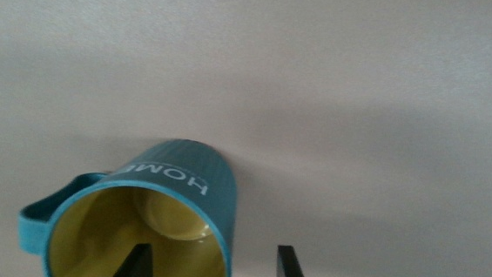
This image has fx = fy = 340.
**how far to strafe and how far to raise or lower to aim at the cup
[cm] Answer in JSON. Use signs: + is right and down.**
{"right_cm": -6.7, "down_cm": -1.4}

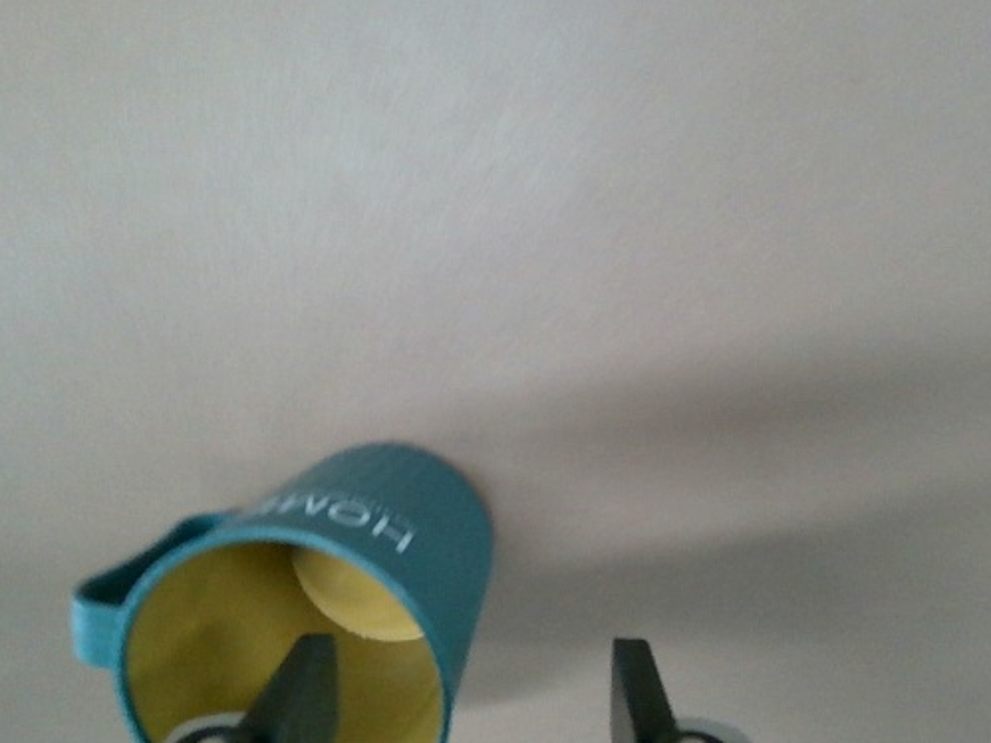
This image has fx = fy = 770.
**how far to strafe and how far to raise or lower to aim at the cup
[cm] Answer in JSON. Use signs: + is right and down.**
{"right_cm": -2.8, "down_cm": -2.0}

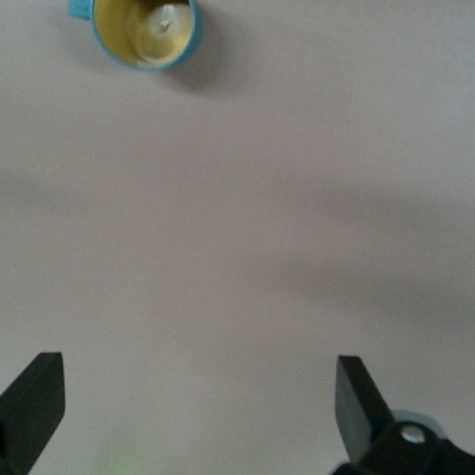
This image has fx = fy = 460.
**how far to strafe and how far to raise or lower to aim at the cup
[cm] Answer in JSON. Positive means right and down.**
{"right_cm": -7.6, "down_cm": -20.5}

